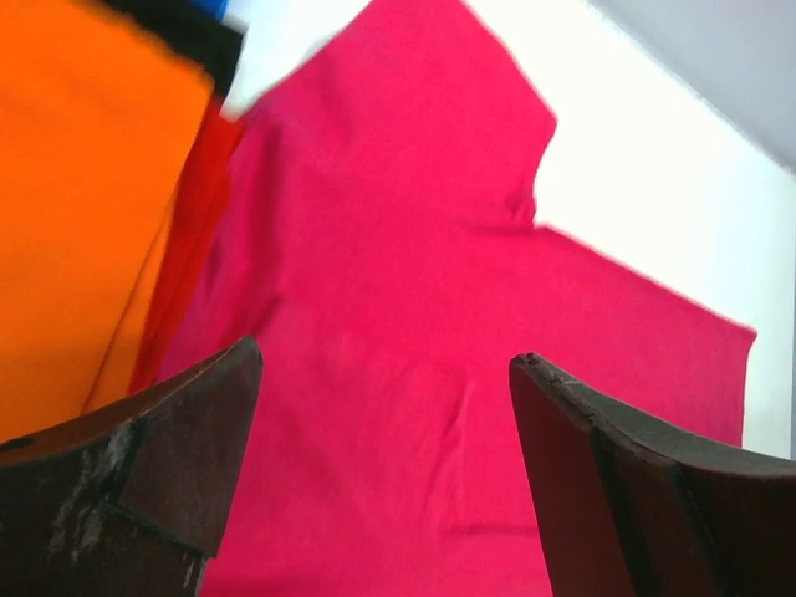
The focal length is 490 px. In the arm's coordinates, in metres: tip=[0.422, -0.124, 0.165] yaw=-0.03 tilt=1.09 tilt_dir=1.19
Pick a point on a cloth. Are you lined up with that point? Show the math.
Cloth: pixel (101, 115)
Where the gripper would land if it went straight down: (249, 361)
Offset right in the image: about -0.076 m
Offset up in the image: about 0.081 m
Image right, in the arm's axes = (cos(yaw), sin(yaw)) = (cos(-0.03), sin(-0.03)) = (1.000, -0.030)
Image up, in the arm's axes = (-sin(yaw), cos(yaw)) = (0.030, 1.000)
Move = offset right * image right + offset up * image up = -0.076 * (1.000, -0.030) + 0.081 * (0.030, 1.000) = (-0.074, 0.083) m
New position = tip + move = (0.422, -0.124) + (-0.074, 0.083) = (0.348, -0.041) m
Length of the move = sqrt((-0.074)^2 + 0.083^2) = 0.111 m
Lined up (within 0.02 m)? 0.111 >= 0.02, so no
